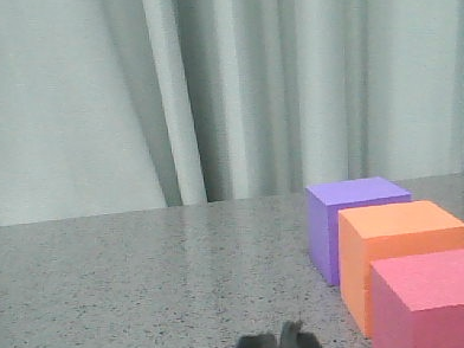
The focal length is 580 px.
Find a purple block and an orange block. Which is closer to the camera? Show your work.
Purple block: pixel (326, 198), depth ≈ 40.3 cm
Orange block: pixel (397, 229), depth ≈ 32.1 cm
Comparison: 32.1 < 40.3
Closer to the camera: orange block
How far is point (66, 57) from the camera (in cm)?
57.3
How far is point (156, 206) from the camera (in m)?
0.64
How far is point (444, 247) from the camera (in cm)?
31.7
